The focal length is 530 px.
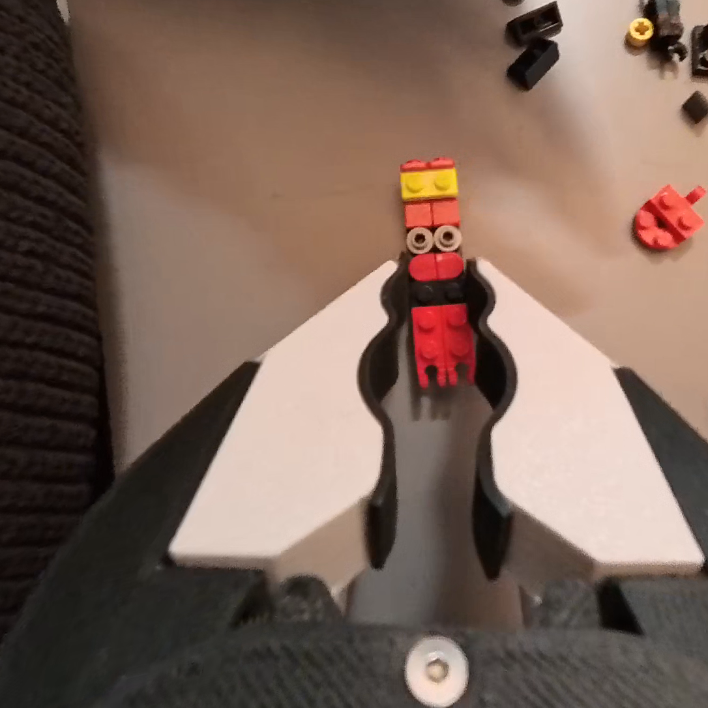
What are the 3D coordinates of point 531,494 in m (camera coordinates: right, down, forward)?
(0.025, 0.019, 0.070)

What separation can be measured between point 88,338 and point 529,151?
13.3cm

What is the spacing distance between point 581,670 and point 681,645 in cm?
1.3

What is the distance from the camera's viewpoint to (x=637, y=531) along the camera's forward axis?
6.4 cm

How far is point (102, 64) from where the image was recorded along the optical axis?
17.4 cm

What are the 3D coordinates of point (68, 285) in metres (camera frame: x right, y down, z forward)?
(-0.066, -0.018, 0.138)

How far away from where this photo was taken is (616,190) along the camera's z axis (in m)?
0.148

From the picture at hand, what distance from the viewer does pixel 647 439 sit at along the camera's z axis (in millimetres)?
75

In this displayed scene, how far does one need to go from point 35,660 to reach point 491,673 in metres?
0.047

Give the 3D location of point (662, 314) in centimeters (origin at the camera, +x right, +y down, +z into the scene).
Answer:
(9.3, -1.2, 14.4)

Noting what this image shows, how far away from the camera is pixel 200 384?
0.162 m

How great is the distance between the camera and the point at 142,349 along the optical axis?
16.5cm

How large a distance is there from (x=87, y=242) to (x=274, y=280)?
47 millimetres

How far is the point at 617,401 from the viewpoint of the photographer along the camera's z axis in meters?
0.081

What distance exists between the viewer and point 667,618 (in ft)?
0.183

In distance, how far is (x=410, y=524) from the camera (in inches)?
5.91
